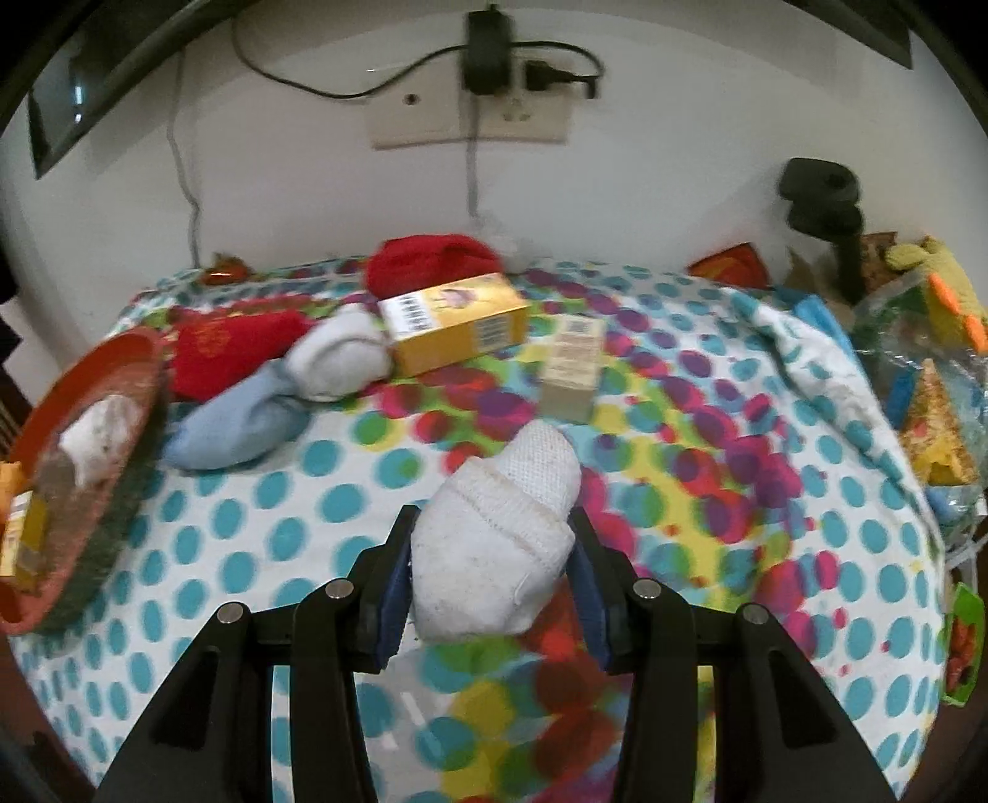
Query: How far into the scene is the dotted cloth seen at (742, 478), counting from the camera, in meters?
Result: 0.171
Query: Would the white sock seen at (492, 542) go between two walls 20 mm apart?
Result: no
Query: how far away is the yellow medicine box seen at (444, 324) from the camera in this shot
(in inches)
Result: 8.5
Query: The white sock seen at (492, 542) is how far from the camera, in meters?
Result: 0.093
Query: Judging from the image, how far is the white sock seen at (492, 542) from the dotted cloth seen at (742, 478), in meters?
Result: 0.156
